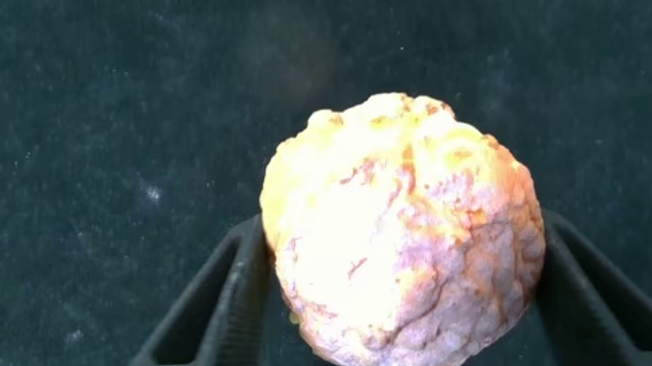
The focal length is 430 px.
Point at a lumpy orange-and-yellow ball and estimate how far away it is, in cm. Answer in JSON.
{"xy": [401, 208], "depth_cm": 8.8}
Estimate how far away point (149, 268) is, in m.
0.142
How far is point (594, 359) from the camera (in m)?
0.084
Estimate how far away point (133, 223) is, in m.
0.142
